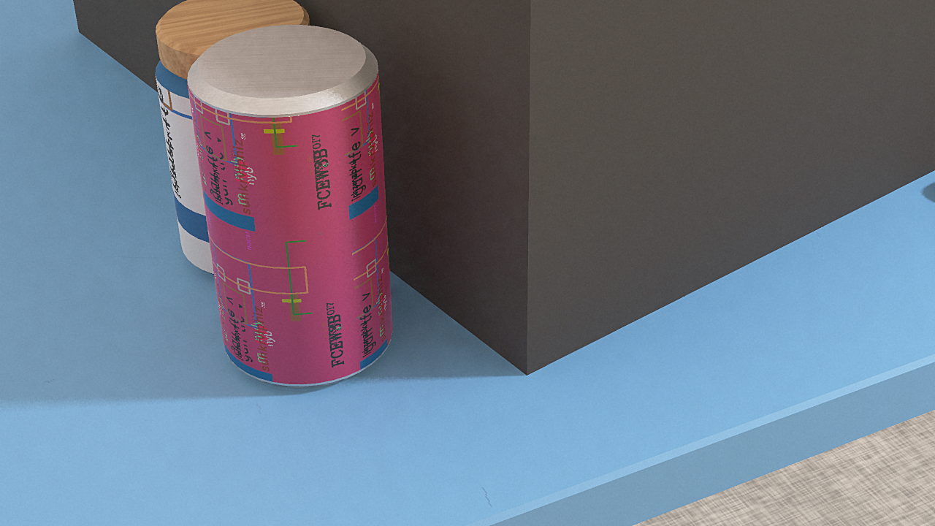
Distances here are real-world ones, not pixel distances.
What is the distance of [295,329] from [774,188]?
0.210 metres

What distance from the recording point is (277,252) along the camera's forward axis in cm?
49.4

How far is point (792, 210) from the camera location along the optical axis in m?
0.601

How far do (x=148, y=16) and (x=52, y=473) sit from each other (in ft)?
0.963

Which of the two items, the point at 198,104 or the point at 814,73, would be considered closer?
the point at 198,104

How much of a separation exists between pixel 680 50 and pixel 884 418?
0.544ft

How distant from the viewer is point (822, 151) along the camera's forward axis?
1.952 feet

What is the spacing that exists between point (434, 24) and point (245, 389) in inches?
6.06

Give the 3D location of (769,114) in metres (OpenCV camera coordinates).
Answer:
(0.120, -0.059, 0.560)

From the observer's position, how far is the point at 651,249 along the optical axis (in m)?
0.551

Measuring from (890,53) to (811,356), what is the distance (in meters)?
0.141

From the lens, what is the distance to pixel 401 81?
0.535m

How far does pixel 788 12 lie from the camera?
538mm

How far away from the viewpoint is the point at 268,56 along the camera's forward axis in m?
0.492

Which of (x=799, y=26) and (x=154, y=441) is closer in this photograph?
(x=154, y=441)

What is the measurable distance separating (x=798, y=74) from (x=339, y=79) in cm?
19.4

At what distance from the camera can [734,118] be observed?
1.794ft

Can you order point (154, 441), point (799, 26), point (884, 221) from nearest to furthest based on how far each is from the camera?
point (154, 441), point (799, 26), point (884, 221)

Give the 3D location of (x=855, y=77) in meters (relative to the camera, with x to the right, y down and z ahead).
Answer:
(0.160, -0.077, 0.585)

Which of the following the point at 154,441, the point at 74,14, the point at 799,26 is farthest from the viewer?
the point at 74,14

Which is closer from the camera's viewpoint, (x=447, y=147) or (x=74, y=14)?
(x=447, y=147)

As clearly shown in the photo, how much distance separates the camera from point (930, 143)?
25.47 inches

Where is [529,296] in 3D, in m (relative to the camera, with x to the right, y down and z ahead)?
(0.023, 0.012, 0.518)
